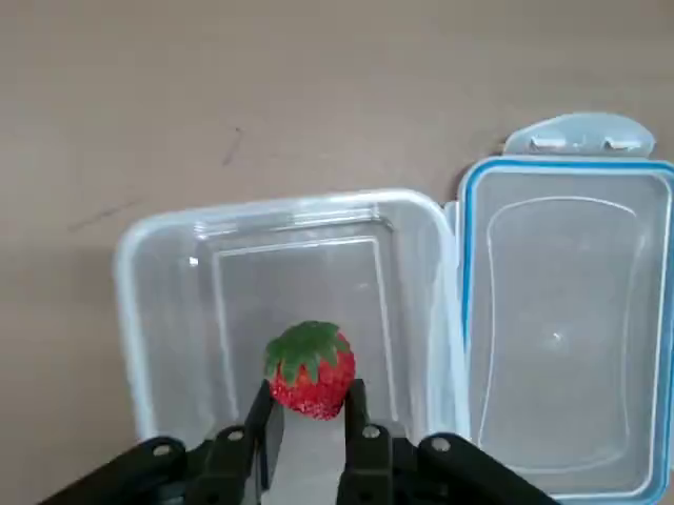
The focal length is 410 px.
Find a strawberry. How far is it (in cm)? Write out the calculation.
Pixel: (310, 362)
Endpoints: (290, 407), (327, 322)
Size in pixels = sqrt((327 - 290)**2 + (407 - 322)**2) = 93 px
Actual size ~ 3.2 cm
Depth = focal length * actual size / size in pixels = 410 * 3.2 / 93 = 14.1 cm
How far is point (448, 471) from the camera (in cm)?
9.3
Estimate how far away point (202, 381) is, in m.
0.22
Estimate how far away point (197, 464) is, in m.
0.10
